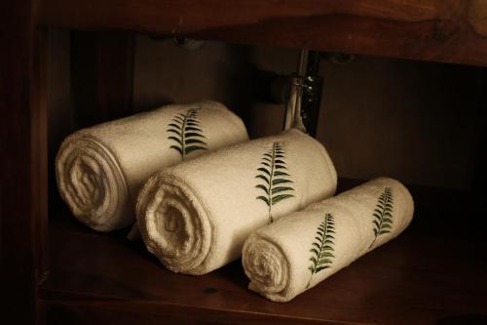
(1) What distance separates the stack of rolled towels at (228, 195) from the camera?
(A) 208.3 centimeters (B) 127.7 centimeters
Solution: (B) 127.7 centimeters
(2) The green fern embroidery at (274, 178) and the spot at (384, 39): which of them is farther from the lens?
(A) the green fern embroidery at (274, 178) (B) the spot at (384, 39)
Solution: (A) the green fern embroidery at (274, 178)
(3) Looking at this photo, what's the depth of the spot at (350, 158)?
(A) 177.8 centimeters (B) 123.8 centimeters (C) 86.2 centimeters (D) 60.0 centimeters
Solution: (A) 177.8 centimeters
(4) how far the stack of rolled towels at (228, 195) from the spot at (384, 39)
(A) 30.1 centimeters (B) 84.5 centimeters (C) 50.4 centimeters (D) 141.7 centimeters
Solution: (A) 30.1 centimeters
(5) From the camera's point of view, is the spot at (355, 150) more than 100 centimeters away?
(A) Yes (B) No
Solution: (A) Yes
